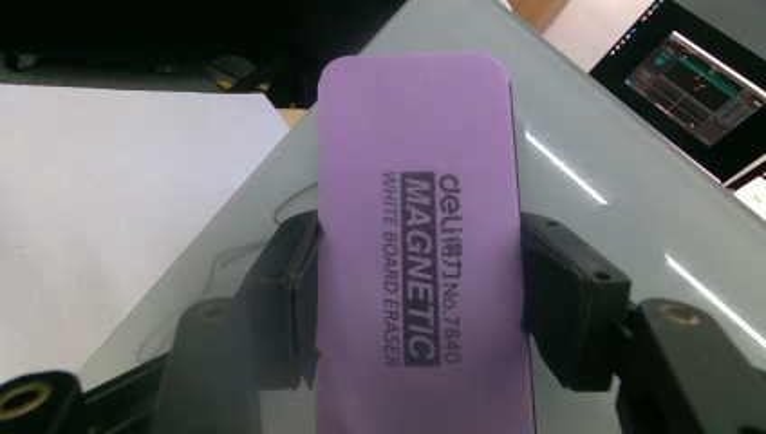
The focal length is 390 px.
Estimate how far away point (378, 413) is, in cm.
7.9
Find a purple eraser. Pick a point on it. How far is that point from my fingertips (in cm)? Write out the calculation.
Where the fingertips would meet: pixel (413, 247), depth ~ 11.2 cm
Purple eraser: pixel (423, 346), depth ~ 8.0 cm
Forward = object depth - fingertip depth = 8.0 - 11.2 = -3.2 cm
Right of the fingertips ~ 0.0 cm
Down from the fingertips ~ 1.8 cm
Total distance = sqrt(forward**2 + right**2 + down**2) = sqrt((-3.2)**2 + 0.0**2 + 1.8**2) = 3.7 cm
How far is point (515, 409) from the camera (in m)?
0.077
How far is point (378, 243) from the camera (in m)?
0.083
